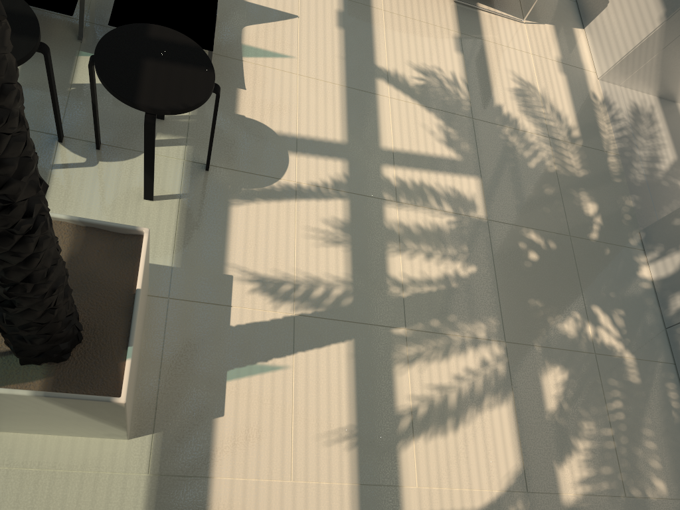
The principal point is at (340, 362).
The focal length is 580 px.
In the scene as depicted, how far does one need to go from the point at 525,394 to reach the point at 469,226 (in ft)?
4.82

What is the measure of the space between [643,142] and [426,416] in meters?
4.19

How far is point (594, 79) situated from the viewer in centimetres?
615

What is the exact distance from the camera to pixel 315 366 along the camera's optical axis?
3.82 metres

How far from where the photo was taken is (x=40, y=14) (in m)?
4.26

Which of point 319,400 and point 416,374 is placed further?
point 416,374

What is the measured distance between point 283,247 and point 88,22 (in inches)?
91.5

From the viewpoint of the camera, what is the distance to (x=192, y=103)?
3.38 metres

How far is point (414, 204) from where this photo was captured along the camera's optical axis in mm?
4662

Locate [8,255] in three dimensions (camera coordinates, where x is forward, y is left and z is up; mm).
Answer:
(1924, 1102, 357)

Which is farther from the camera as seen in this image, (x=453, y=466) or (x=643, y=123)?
(x=643, y=123)

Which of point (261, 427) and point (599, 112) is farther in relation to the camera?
point (599, 112)

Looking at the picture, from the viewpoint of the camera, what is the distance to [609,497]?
4.13m

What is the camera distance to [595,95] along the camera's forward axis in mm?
6042

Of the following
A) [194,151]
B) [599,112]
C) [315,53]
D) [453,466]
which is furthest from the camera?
[599,112]

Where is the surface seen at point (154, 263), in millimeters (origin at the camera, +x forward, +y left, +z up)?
(3760, 1205, 641)

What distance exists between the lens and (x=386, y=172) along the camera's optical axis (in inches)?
185

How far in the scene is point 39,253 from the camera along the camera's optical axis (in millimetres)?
2014

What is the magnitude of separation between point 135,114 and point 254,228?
1.21 meters

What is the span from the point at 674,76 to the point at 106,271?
627 centimetres

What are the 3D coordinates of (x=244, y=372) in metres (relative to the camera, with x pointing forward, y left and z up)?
(3.66, 0.60, -0.06)

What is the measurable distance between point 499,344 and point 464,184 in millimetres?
1502

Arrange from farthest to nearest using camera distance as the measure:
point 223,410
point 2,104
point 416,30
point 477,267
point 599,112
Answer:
point 599,112
point 416,30
point 477,267
point 223,410
point 2,104
